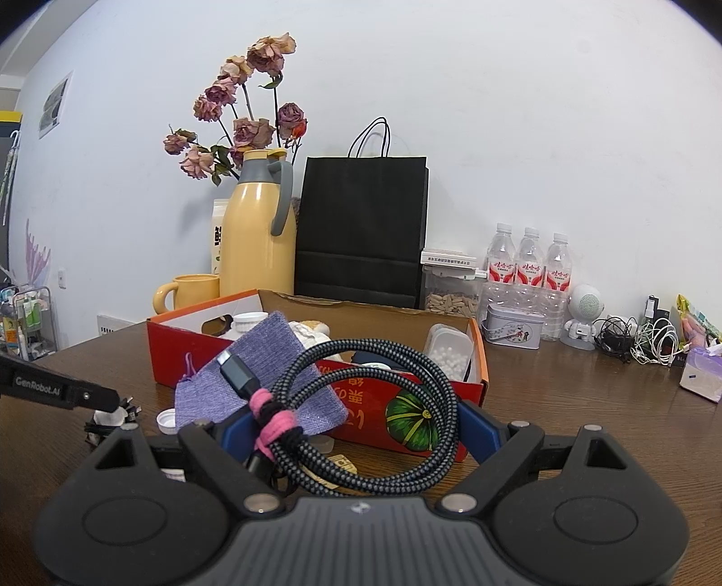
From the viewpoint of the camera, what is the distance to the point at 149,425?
241 millimetres

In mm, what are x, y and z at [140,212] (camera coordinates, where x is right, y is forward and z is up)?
(-736, 893, 376)

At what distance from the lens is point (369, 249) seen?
0.627m

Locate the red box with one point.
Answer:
[406, 401]

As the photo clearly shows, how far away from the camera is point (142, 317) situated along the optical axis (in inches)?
38.51

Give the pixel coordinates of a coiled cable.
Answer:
(361, 415)

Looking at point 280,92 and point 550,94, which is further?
point 280,92

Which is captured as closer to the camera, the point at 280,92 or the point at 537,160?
the point at 537,160

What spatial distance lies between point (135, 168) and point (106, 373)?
0.938 m

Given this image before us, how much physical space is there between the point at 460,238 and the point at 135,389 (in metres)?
0.649

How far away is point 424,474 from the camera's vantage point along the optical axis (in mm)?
110

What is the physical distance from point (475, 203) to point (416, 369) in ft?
2.034

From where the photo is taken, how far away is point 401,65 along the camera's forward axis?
0.613 m

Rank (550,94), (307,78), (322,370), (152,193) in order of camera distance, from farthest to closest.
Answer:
(152,193) > (307,78) > (550,94) > (322,370)

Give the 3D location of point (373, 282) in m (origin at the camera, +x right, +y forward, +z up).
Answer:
(0.023, 0.635, 0.081)

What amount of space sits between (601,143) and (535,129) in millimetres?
171

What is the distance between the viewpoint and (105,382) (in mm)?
297

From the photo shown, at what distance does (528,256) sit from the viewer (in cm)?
62.5

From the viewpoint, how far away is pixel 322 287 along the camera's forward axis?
666 mm
